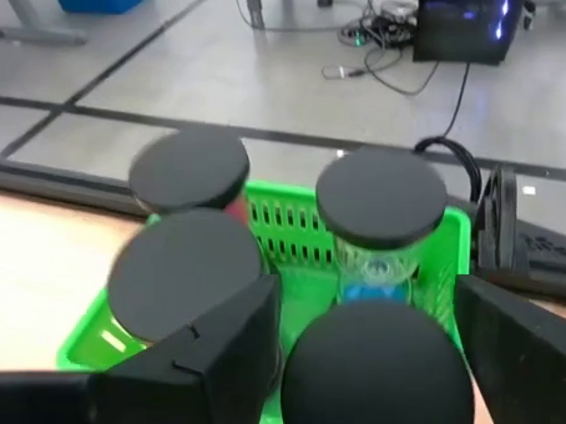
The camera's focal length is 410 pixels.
Which way should a virtual pan shift the view, left or right, so that the black round lid at (x=382, y=192) drifts toward the edge?
(1) right
(2) left
2
In 'the black round lid at (x=382, y=192) is ___ the camera than the dark round cap at (x=377, y=387)', which phrase, closer to or farther from, would make the sentence wrong?
(1) farther from
(2) closer to
2
Would the NumPy slice img[:, img.shape[1] // 2:] include the dark round cap at (x=377, y=387)?
(1) no
(2) yes
2
A rope from the camera is just long enough to reach the black round lid at (x=382, y=192). Would it reach the dark round cap at (x=377, y=387) too?
(1) no
(2) yes
2
Tearing strips off a print of this image starting at its bottom, which of the black round lid at (x=382, y=192) or the dark round cap at (x=377, y=387) is torn away first?
(1) the dark round cap
(2) the black round lid
1
